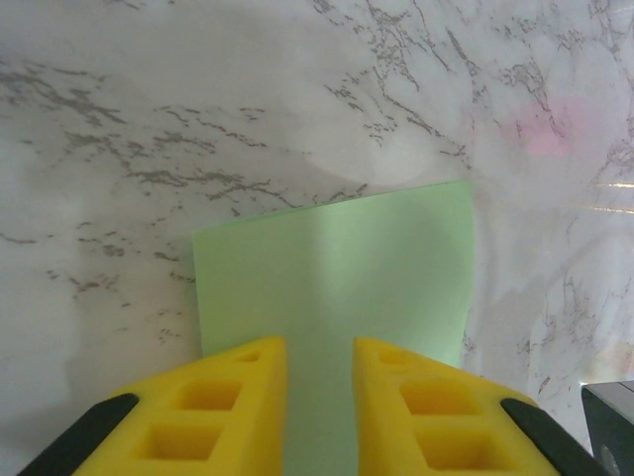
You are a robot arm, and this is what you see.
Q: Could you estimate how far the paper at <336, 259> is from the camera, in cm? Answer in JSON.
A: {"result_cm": 9.9}
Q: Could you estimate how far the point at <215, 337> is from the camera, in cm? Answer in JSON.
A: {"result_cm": 8.2}
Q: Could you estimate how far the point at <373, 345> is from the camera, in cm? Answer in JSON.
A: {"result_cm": 8.3}
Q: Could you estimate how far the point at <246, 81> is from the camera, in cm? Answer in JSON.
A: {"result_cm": 7.8}
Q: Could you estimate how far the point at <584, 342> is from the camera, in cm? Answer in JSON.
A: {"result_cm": 25.3}
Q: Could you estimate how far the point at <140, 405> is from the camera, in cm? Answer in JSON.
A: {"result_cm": 6.0}
